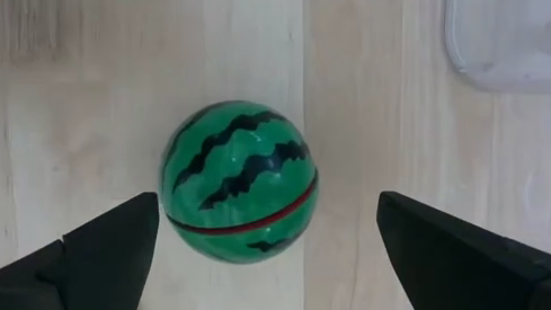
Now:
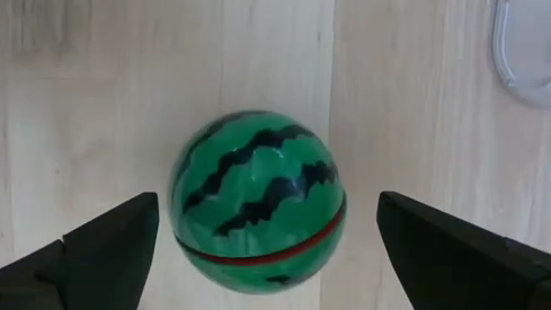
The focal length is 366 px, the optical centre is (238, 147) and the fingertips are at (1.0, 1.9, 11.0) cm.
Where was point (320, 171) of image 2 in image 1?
[292, 149]
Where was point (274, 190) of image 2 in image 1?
[251, 166]
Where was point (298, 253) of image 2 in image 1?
[275, 220]
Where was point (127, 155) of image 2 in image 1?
[120, 150]
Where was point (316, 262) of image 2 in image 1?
[293, 229]
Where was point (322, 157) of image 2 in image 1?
[294, 137]
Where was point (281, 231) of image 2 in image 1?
[259, 201]
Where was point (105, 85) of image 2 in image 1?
[96, 87]
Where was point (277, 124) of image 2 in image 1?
[253, 111]
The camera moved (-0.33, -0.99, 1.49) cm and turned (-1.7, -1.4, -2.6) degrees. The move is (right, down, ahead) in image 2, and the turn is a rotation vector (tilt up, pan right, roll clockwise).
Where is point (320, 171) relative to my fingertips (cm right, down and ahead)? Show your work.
In image 1: (292, 149)
Lens distortion: small
Corrected for the turn = (292, 149) rotated by (1.7, 1.4, 2.6) degrees = (301, 141)
Disparity in y = 141 − 171 = -30 px
Pixels from centre = 141 − 147 = -6 px
Depth = (focal length × move down − pixels from centre × move ahead) / disparity = (366 × (-0.99) − (-6) × 1.49) / (-30) = (-362.34 − (-8.94)) / (-30) = -353.4 / (-30) = 11.8 cm
Right of the camera = (x − centre x) × depth / focal length = (320 − 238) × 11.8 / 366 = 2.6 cm
Down from the camera = (y − centre y) × depth / focal length = (171 − 147) × 11.8 / 366 = 0.8 cm
From the fingertips = (right, down, depth) − fingertips = (2.6, 0.8, 11.8) − (1.0, 1.9, 11.0) = (1.6, -1.1, 0.8) cm
Between the fingers? maybe
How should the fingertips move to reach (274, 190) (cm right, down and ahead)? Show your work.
In image 1: (251, 166)
Lens distortion: small
Corrected for the turn = (251, 166) rotated by (1.7, 1.4, 2.6) degrees = (259, 156)
Disparity in y = 156 − 190 = -34 px
Pixels from centre = 156 − 147 = 9 px
Depth = (focal length × move down − pixels from centre × move ahead) / disparity = (366 × (-0.99) − 9 × 1.49) / (-34) = (-362.34 − 13.41) / (-34) = -375.75 / (-34) = 11.1 cm
Right of the camera = (x − centre x) × depth / focal length = (274 − 238) × 11.1 / 366 = 1.1 cm
Down from the camera = (y − centre y) × depth / focal length = (190 − 147) × 11.1 / 366 = 1.3 cm
From the fingertips = (right, down, depth) − fingertips = (1.1, 1.3, 11.1) − (1.0, 1.9, 11.0) = (0.1, -0.6, 0.1) cm
Between the fingers? yes
